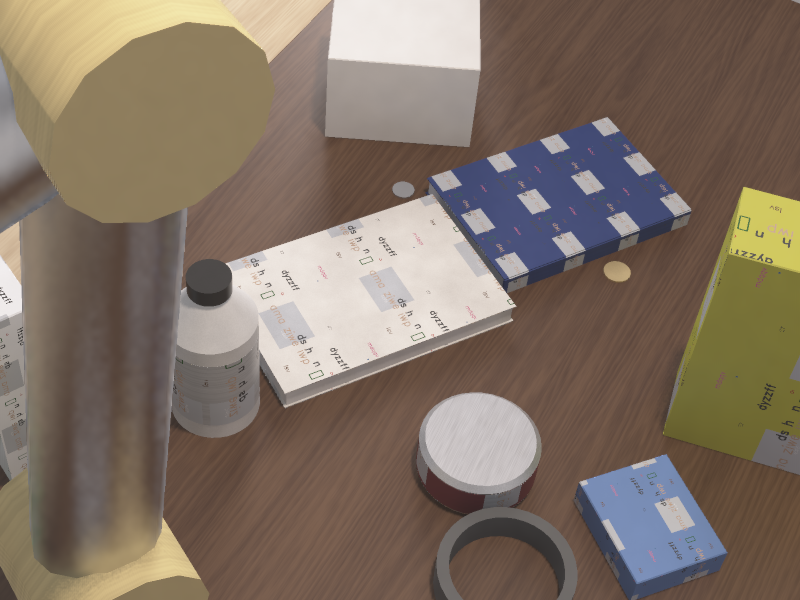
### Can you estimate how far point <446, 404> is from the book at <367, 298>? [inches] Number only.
4.9

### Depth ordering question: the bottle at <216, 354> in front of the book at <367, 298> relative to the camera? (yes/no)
Yes

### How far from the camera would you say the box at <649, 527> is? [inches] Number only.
36.7

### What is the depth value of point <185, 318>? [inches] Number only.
35.9

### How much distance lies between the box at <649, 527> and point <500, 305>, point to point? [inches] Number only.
8.5

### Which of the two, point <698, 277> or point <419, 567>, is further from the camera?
point <698, 277>

